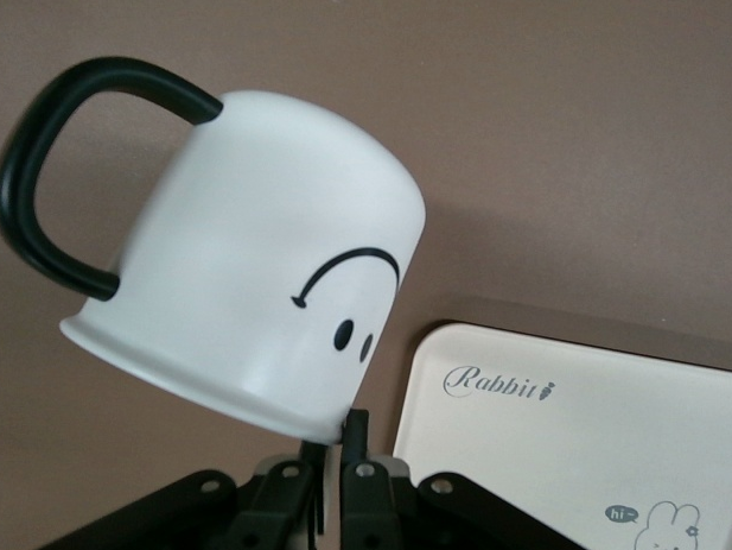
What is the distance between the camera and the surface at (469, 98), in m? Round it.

0.33 meters.

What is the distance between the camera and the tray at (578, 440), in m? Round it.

0.37 meters.

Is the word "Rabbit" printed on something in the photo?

Yes, the word "Rabbit" is printed on the pale object at the lower right.

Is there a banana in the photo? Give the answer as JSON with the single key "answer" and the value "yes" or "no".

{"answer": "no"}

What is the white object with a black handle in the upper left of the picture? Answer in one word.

Mug

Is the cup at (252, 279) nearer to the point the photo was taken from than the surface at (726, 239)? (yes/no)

Yes.

